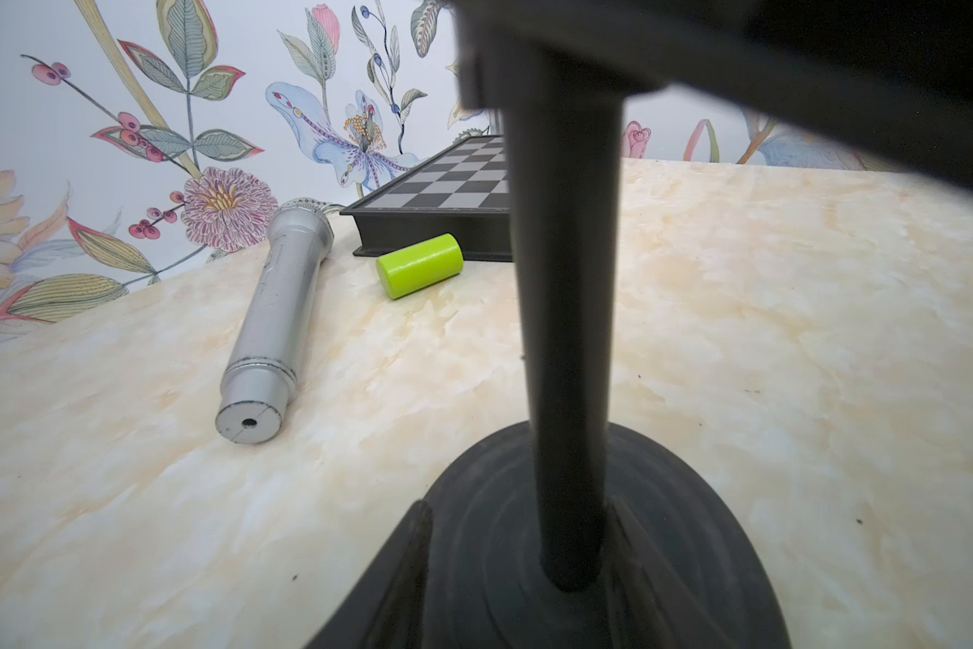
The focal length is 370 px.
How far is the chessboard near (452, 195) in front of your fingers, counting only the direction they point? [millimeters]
280
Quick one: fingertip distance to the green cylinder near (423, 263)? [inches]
7.9
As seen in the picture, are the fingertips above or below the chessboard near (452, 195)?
Below.
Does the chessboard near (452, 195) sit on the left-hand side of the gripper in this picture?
Yes.
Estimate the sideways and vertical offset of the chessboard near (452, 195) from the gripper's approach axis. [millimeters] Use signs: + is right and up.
[-59, 27]
